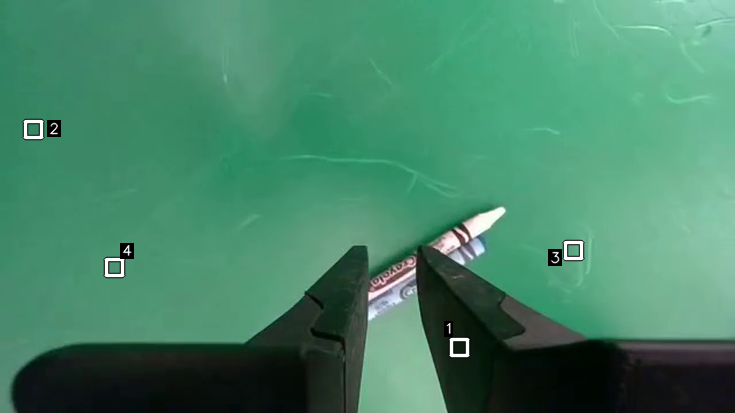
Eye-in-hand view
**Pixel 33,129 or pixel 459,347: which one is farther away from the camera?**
pixel 33,129

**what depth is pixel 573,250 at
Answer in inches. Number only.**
7.6

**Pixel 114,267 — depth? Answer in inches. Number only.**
6.3

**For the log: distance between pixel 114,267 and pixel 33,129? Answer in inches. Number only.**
2.4

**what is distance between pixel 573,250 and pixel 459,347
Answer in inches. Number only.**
5.8

